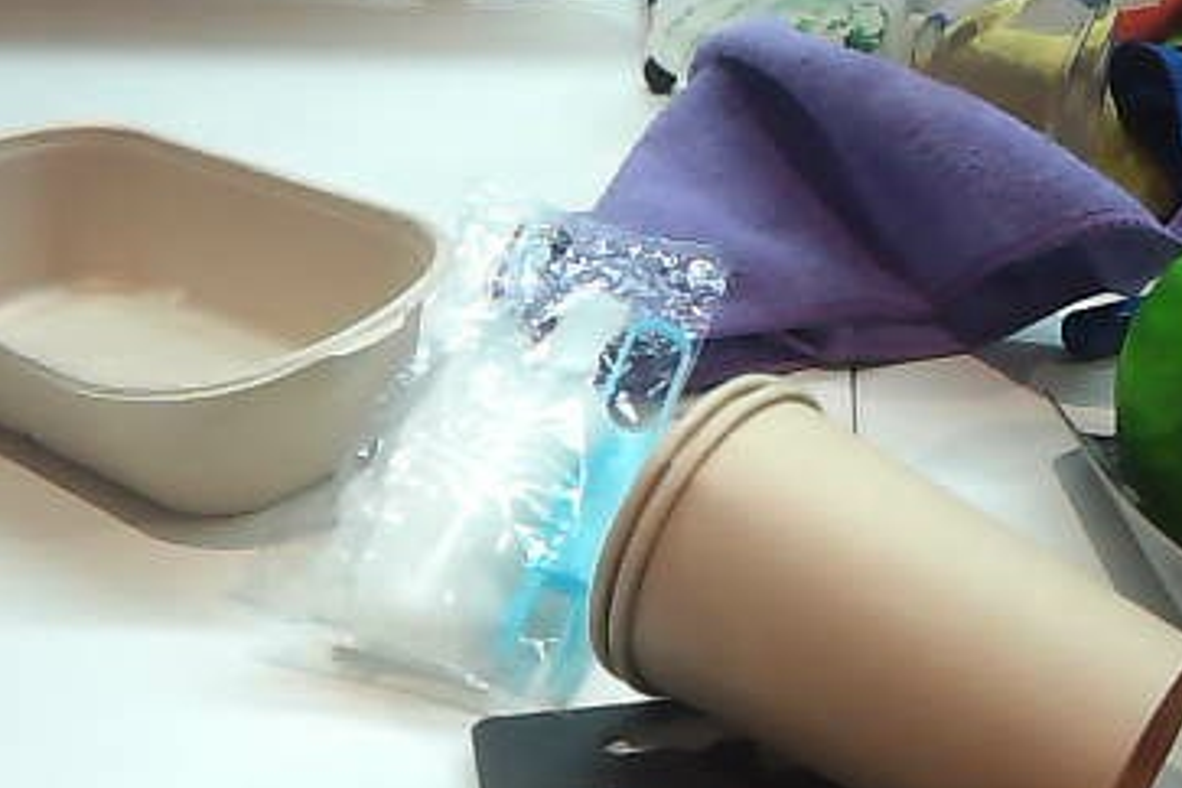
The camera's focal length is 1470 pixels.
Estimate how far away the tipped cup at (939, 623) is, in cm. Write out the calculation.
Real size ≈ 5.7 cm
Endpoints: (840, 782), (1001, 525)
Size in the image = sqrt((1001 - 840)^2 + (782 - 525)^2) = 303 px
Distance from the camera = focal length * real size / size in the image = 1470 * 5.7 / 303 = 27.7 cm
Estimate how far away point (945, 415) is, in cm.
42.5
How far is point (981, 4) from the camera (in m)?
0.431
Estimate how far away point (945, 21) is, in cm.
44.2
